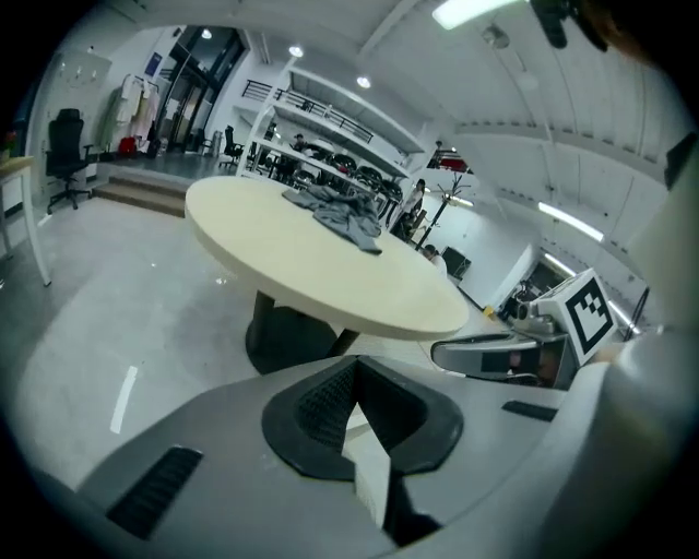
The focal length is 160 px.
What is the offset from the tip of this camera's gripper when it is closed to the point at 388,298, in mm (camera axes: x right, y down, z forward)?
(44, -24, 130)

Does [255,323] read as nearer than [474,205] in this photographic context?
Yes

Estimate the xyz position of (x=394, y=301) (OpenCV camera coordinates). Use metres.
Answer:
(0.062, 0.034, 0.240)

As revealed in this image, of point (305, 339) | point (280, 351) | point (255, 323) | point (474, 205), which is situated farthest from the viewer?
point (474, 205)

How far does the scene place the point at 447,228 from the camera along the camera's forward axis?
540.2 cm

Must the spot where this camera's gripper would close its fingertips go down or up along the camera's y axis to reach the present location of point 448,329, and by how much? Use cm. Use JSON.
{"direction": "down", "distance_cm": 3.1}

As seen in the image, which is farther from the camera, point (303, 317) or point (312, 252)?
point (303, 317)

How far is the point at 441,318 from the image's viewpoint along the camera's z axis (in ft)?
0.895

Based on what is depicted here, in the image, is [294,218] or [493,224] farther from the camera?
[493,224]

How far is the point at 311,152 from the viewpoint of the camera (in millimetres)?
1463

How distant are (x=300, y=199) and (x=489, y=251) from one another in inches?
219.00

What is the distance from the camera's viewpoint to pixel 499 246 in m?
3.795

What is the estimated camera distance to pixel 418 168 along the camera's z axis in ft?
6.549

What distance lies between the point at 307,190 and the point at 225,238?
55.8cm

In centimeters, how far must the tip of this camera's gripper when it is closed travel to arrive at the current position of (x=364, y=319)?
7.1

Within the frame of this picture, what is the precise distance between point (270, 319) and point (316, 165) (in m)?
1.610

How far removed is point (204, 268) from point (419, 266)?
4.743ft

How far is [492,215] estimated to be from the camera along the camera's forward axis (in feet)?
13.177

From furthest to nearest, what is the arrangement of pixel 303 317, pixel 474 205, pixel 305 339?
pixel 474 205 → pixel 303 317 → pixel 305 339

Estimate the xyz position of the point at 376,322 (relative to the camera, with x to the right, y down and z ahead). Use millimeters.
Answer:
(27, 50, 184)

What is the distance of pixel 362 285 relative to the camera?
235 mm

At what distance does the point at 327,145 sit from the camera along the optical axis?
1529 millimetres

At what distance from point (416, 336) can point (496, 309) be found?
688.9 cm

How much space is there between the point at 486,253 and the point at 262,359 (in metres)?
5.750

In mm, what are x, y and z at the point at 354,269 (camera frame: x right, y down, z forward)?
(2, -16, 273)

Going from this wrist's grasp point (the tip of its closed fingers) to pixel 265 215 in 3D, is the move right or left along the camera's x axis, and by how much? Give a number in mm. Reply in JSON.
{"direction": "left", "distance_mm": 184}

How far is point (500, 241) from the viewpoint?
3770 mm
